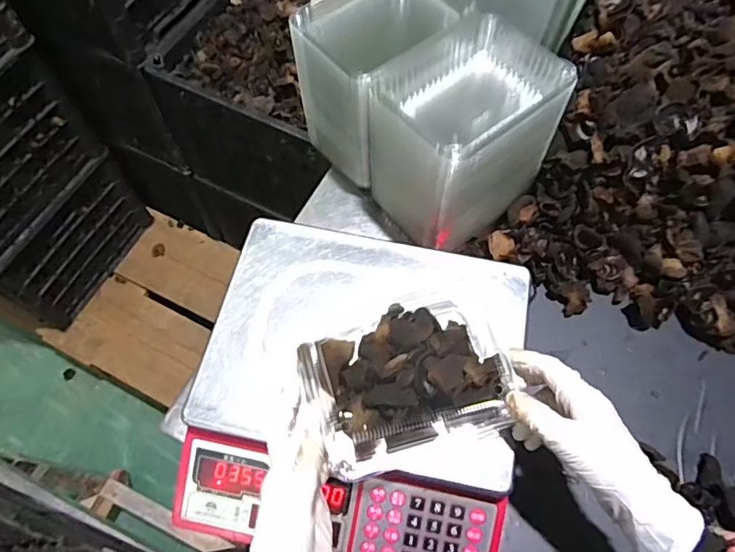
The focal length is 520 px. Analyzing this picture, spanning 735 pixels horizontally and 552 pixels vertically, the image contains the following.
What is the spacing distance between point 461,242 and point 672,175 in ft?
0.793

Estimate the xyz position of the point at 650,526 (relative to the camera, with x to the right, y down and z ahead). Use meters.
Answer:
(0.193, 0.171, 0.357)

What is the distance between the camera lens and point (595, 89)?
24.93 inches

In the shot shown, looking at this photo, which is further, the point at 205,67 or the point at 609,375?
the point at 205,67

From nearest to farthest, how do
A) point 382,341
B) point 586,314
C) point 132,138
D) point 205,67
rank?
point 382,341 → point 586,314 → point 205,67 → point 132,138

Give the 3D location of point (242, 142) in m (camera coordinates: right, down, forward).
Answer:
(-0.226, -0.240, 0.941)

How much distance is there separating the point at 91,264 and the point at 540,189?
1.082 m

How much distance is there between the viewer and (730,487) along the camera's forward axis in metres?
0.524

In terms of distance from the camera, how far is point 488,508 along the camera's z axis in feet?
1.522

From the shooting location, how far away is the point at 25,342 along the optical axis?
4.536 ft

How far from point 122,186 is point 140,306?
0.296 m

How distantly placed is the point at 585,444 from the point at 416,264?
0.225m

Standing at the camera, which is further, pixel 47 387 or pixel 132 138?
pixel 47 387

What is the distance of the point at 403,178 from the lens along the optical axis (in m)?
0.571

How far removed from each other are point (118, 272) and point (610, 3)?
120.1 cm

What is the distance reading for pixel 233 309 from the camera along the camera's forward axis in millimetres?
511

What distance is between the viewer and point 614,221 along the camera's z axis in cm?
63.4

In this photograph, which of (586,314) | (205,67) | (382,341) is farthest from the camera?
(205,67)

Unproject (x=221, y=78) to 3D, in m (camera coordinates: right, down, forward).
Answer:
(-0.248, -0.336, 0.888)

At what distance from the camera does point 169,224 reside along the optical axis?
137.9 cm

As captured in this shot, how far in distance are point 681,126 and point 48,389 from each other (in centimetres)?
146.0

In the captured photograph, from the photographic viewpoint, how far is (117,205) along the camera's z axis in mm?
1262

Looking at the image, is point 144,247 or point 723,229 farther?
point 144,247
